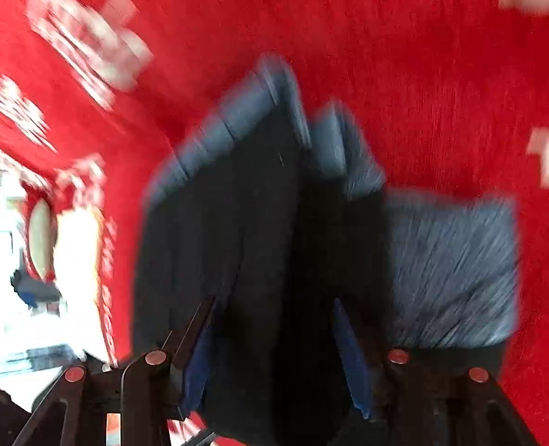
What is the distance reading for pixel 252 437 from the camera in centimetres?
10.9

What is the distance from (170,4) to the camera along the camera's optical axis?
0.138 meters

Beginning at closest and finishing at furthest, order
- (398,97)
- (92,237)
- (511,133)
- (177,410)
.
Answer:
(177,410) → (511,133) → (398,97) → (92,237)

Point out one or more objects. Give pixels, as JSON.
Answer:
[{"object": "black pants", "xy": [245, 239]}, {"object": "blue waistband", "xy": [450, 272]}]

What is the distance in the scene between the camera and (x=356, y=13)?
0.435ft

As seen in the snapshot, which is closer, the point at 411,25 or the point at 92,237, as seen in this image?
the point at 411,25

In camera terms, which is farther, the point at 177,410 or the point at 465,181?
the point at 465,181

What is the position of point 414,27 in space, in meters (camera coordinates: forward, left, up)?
(0.128, -0.085, 0.120)

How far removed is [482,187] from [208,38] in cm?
20.4

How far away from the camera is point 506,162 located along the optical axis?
0.369 ft

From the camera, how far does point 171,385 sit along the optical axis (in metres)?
0.069

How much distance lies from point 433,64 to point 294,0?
92 mm

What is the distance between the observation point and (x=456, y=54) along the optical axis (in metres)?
0.126

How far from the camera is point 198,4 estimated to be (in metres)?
0.138

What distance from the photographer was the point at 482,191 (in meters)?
0.125

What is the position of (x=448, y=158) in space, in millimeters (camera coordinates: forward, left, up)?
(136, -98, 37)

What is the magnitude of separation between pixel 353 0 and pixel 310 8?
0.026 meters

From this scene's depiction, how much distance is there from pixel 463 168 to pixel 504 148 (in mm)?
28
